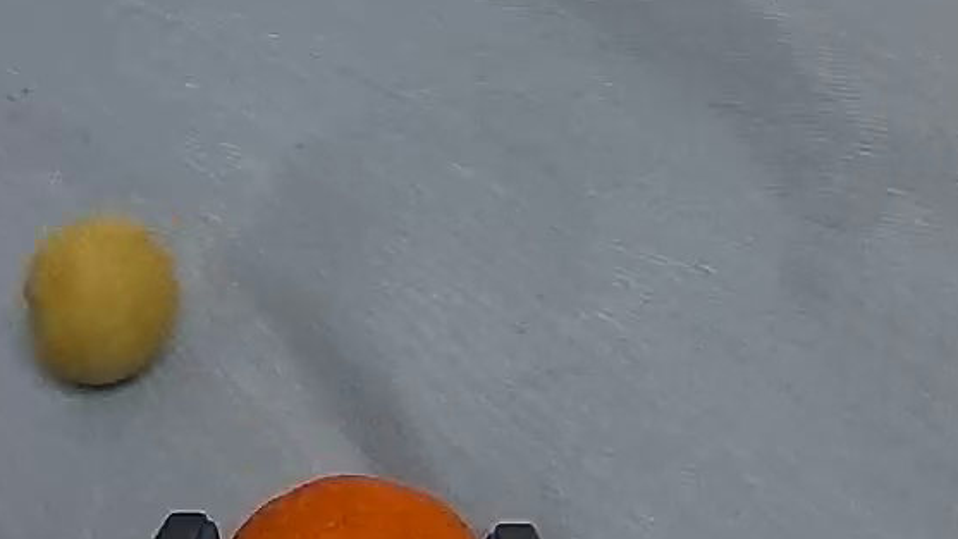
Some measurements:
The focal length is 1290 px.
For a two-finger grasp, how wide is the yellow fruit at (x=102, y=288)? Tell me briefly.
Answer: About 24 millimetres.
Tell me the distance from the viewpoint to the yellow fruit at (x=102, y=288). Tell me briefly.
Answer: It's 196 millimetres away.
